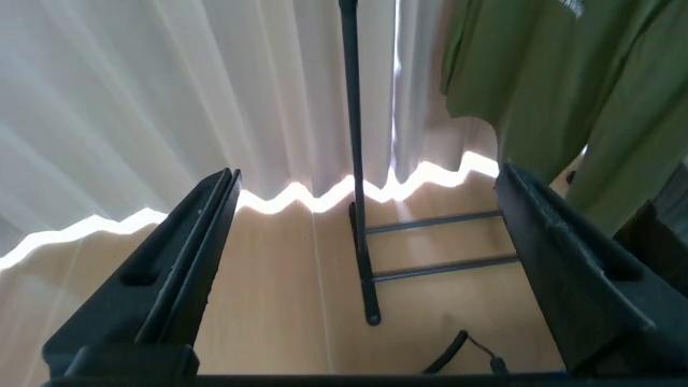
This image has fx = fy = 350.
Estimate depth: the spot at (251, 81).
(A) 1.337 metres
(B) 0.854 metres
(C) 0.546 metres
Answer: B
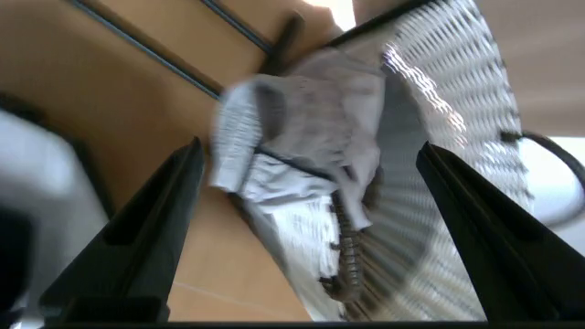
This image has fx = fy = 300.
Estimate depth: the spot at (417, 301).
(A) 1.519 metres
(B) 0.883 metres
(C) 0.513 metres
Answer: C
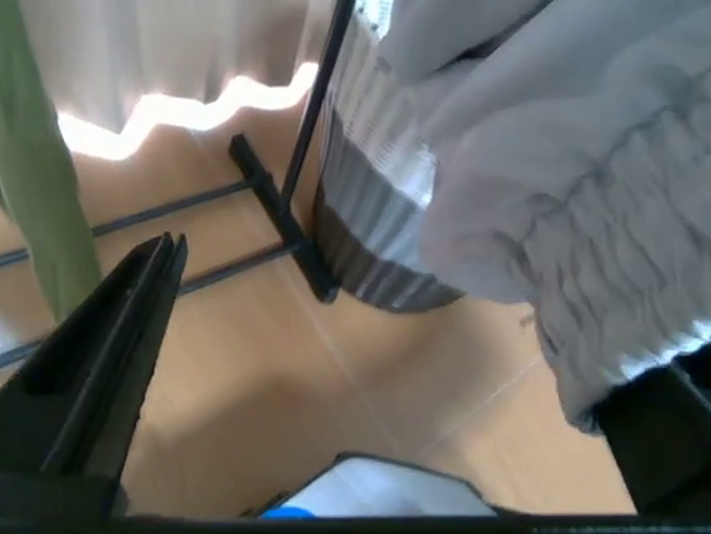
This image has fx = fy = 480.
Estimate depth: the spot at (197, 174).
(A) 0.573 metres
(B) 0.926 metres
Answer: B
